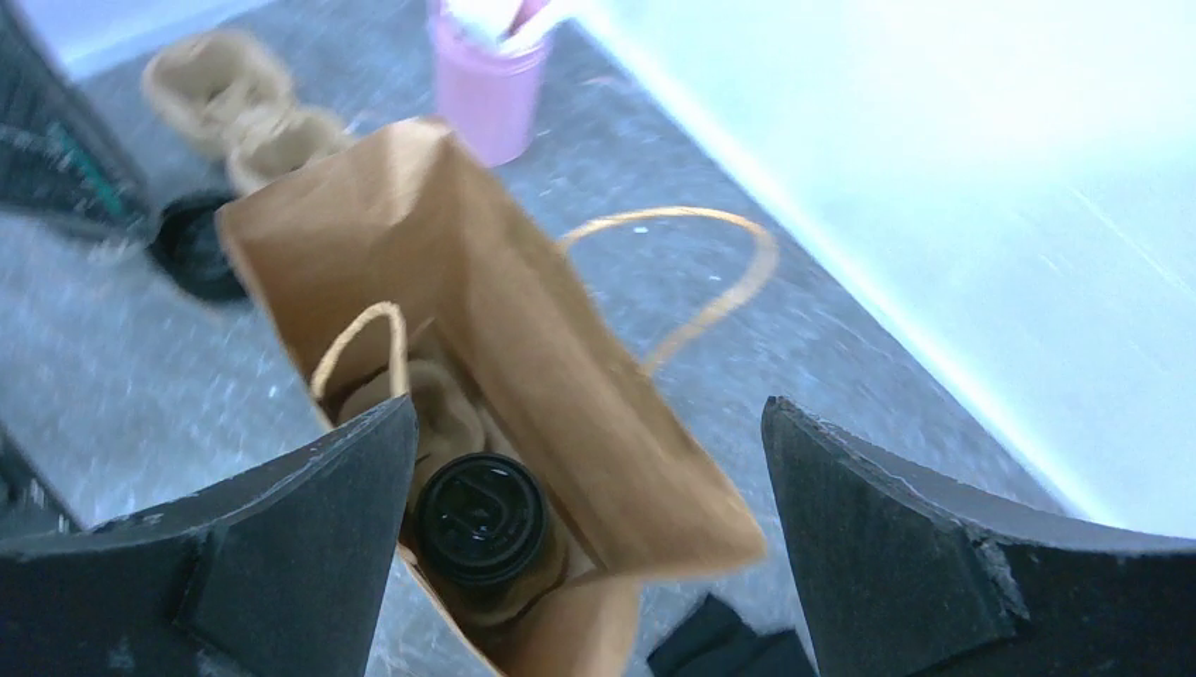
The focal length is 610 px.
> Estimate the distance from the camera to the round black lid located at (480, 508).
It's roughly 15.9 inches from the lens.
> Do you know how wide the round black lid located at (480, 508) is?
Something like 3.3 inches.
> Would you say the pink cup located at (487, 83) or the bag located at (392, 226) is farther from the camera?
My answer is the pink cup.
